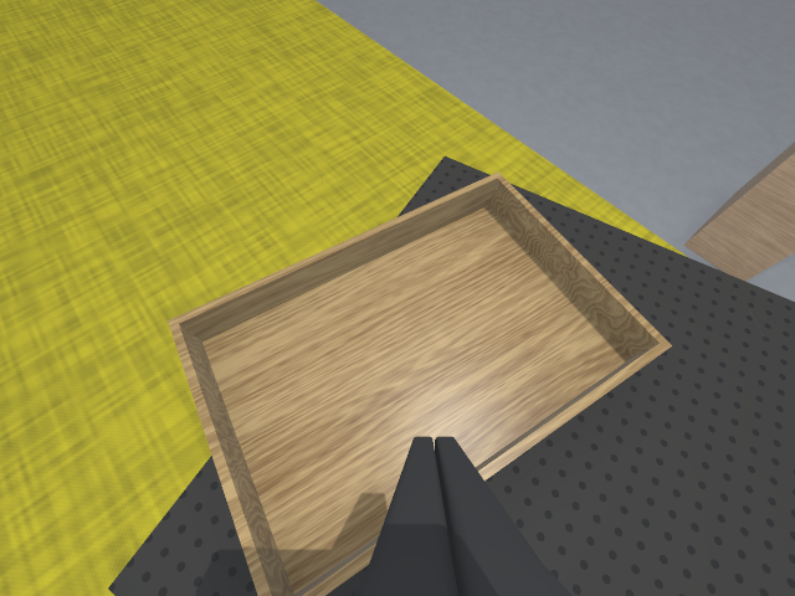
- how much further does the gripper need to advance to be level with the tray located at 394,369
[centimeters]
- Approx. 11.7 cm.
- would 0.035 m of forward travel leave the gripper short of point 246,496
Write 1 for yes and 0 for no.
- 1
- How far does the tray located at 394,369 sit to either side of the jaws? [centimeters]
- Left by 1.3 cm.
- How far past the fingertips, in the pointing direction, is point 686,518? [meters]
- Approx. 0.072 m.
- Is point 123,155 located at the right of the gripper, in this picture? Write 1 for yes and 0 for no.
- 0
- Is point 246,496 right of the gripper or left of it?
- Left.
